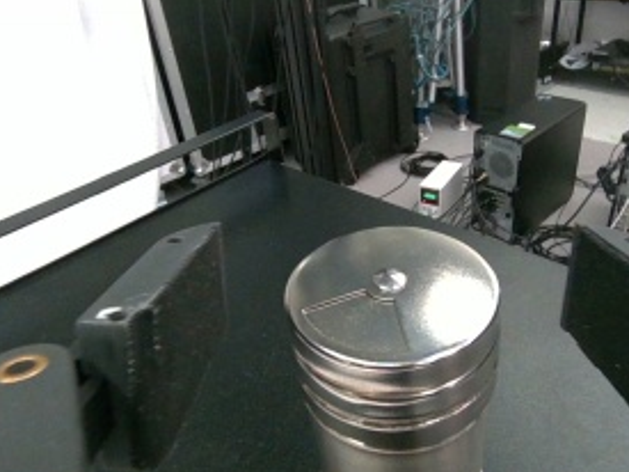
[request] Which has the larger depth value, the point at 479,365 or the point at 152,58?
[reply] The point at 152,58, it's more distant.
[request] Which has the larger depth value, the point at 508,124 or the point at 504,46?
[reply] The point at 504,46, it's more distant.
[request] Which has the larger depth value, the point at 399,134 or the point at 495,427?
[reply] The point at 399,134, it's more distant.
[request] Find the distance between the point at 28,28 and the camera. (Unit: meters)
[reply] The camera is 1.42 meters from the point at 28,28.
